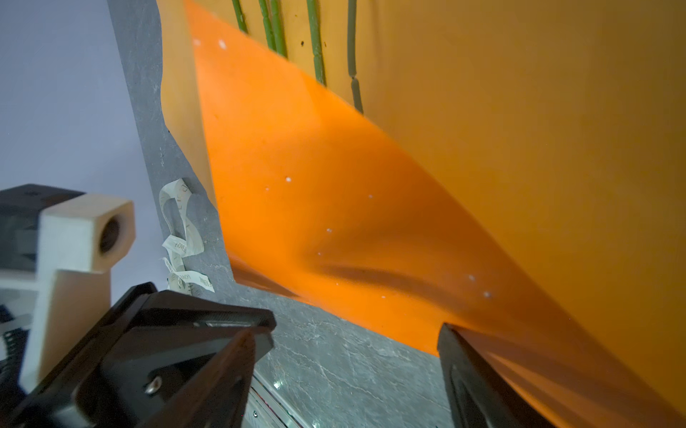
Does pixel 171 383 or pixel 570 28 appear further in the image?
pixel 171 383

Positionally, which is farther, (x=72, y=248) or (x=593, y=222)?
(x=72, y=248)

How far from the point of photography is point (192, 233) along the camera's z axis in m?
0.406

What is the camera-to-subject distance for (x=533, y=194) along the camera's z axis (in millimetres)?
93

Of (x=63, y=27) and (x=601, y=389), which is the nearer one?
(x=601, y=389)

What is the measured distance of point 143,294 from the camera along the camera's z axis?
17.8 cm

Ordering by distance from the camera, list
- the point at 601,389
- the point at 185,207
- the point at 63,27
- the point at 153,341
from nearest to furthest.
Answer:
the point at 601,389 → the point at 153,341 → the point at 185,207 → the point at 63,27

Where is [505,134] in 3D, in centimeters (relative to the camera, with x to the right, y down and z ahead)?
(6.3, -2.7, 9.5)

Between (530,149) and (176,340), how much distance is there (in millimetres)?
194

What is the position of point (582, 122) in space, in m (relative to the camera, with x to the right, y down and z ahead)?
(0.079, -0.026, 0.081)

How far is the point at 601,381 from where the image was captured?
0.091 metres

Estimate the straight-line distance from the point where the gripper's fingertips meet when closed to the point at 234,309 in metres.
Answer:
0.103

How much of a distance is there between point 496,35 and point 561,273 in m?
0.088

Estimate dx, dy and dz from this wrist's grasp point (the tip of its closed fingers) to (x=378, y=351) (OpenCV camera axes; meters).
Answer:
(0.023, 0.045, 0.074)

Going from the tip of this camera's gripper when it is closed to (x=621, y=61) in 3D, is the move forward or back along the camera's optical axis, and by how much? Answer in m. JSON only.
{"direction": "back", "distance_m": 0.022}

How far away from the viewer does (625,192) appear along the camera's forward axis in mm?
78

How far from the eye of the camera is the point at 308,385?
0.247m

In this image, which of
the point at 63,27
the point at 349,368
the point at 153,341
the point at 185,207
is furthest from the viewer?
the point at 63,27

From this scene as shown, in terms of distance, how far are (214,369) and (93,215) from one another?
0.321 ft

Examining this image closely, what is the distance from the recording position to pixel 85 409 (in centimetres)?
11.1

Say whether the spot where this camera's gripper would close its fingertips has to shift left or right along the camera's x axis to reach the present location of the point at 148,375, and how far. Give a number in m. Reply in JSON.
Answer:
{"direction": "left", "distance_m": 0.105}

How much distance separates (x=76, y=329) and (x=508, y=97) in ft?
0.771

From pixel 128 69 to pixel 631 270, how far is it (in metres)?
0.727

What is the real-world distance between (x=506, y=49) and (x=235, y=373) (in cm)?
14.5

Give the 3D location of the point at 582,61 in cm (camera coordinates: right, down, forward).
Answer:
(7.7, -4.4, 7.8)

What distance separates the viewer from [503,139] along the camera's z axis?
0.315 feet

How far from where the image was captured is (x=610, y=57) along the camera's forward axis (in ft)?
0.243
